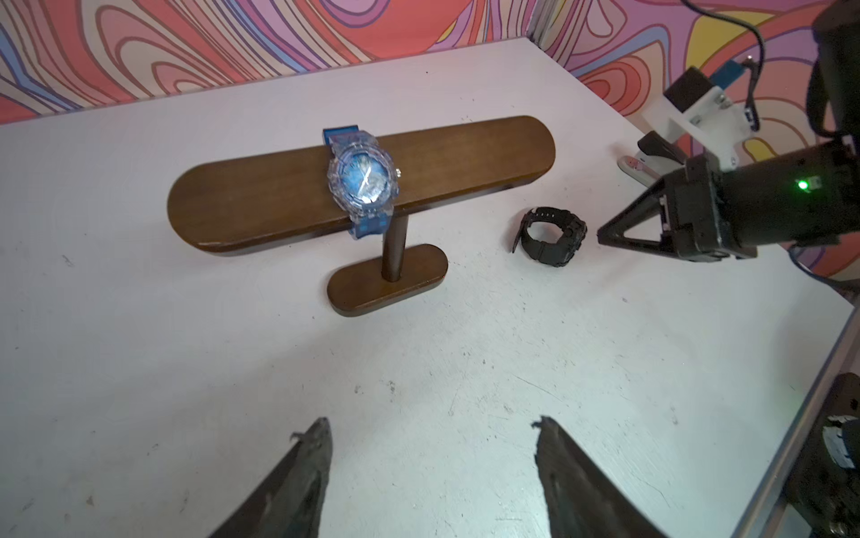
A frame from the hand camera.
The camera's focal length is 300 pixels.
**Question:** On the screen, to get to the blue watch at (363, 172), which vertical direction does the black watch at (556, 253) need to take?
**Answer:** up

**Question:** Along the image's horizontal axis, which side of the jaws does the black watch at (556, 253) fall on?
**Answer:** right

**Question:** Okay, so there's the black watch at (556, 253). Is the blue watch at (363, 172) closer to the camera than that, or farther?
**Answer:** closer

